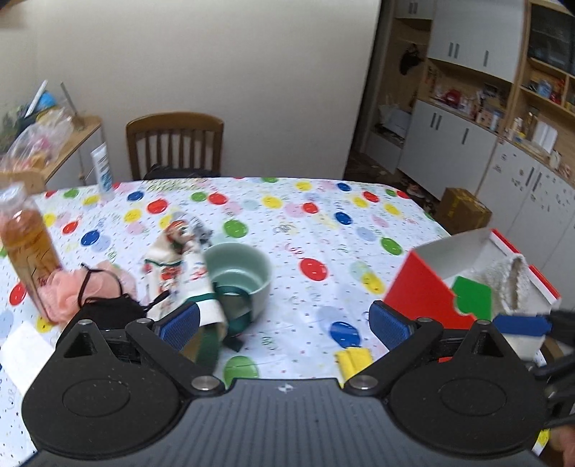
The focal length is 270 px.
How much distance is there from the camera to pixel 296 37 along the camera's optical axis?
95.4 centimetres

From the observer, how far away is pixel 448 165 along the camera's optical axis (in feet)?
6.416

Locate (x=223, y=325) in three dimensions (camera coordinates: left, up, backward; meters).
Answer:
(0.052, -0.074, -0.219)

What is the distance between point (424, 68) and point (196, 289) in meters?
2.796

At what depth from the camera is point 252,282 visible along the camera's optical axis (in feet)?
1.117

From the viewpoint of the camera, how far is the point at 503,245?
0.388 metres

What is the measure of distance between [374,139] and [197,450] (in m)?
3.269

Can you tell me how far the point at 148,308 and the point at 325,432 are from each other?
0.831 feet

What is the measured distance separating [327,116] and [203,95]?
0.620 meters

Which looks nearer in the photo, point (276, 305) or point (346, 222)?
point (276, 305)

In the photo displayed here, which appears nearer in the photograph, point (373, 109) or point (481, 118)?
point (481, 118)

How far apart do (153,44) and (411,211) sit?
3.725 feet

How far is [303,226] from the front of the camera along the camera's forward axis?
1.650ft

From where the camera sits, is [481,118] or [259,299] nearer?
[259,299]

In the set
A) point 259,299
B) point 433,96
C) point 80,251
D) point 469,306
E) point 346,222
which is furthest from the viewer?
point 433,96

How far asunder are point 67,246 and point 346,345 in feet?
1.571

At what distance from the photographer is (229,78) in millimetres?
1000

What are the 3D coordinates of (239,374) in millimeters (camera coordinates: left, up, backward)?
(49, -146, -264)

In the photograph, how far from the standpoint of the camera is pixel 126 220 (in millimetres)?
441

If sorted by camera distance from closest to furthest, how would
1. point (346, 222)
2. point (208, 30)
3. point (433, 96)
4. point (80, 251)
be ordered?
point (80, 251), point (346, 222), point (208, 30), point (433, 96)

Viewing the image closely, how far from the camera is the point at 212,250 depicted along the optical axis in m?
0.314

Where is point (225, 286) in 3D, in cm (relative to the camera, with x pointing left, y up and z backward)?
(5.8, -4.6, -25.8)

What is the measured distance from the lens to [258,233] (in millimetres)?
468
